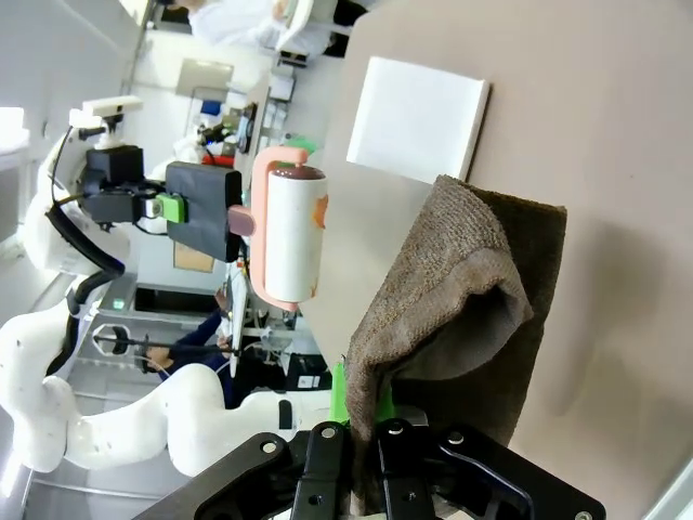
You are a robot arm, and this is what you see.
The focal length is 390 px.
Is the cloth at (455,304) nearer to the camera than the roller at (293,232), or the other way round?
the cloth
Is the spot at (31,141) farther from the camera than the spot at (431,20), or is it the other way around?
the spot at (31,141)
Does the camera see the spot at (421,185) at a greater distance than the spot at (374,326)?
yes
Which of the spot at (81,472) and the spot at (34,224) is at the front, depth-wise?
the spot at (34,224)
How far off is the cloth at (455,304) from the spot at (421,185)?
~35.0 cm
